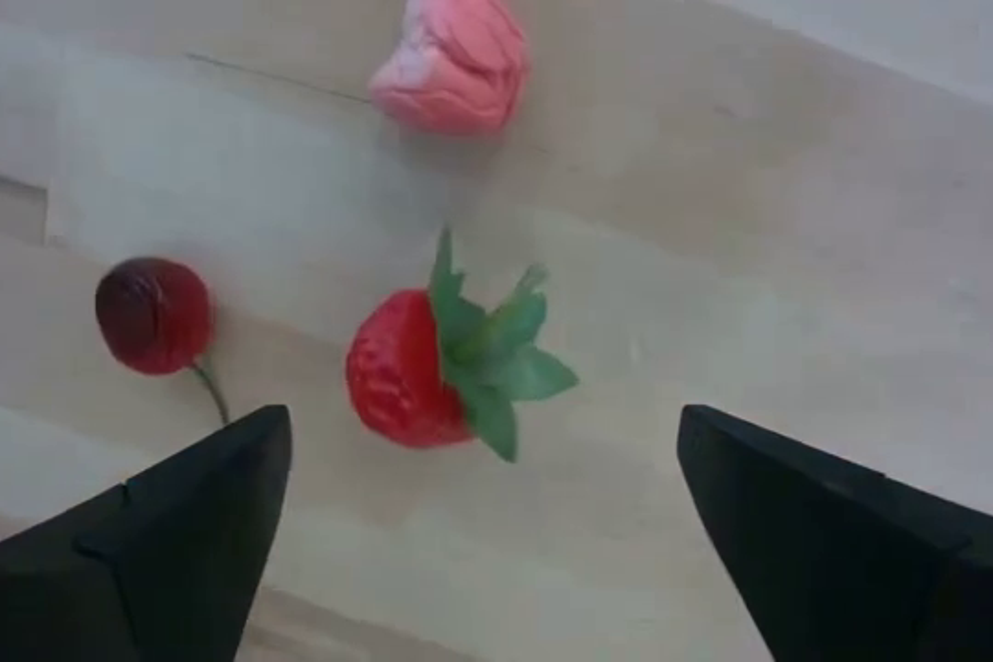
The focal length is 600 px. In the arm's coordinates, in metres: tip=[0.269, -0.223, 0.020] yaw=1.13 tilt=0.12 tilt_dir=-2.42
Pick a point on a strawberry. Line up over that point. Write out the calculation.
Strawberry: at (445, 361)
Going straight down, the gripper lands at: (504, 431)
Error right in the image ≈ -0.012 m
Error up in the image ≈ 0.013 m
Image right, in the arm's axes = (cos(yaw), sin(yaw)) = (cos(1.13), sin(1.13)) = (0.427, 0.904)
Image up, in the arm's axes = (-sin(yaw), cos(yaw)) = (-0.904, 0.427)
Move = error right · image right + error up · image up = -0.012 · (0.427, 0.904) + 0.013 · (-0.904, 0.427) = (-0.017, -0.005) m
Target = tip + move = (0.269, -0.223) + (-0.017, -0.005) = (0.252, -0.228) m
Distance to move = √((-0.017)² + (-0.005)²) = 0.018 m
Lined up already (within 0.02 m)? 0.018 < 0.02, so yes
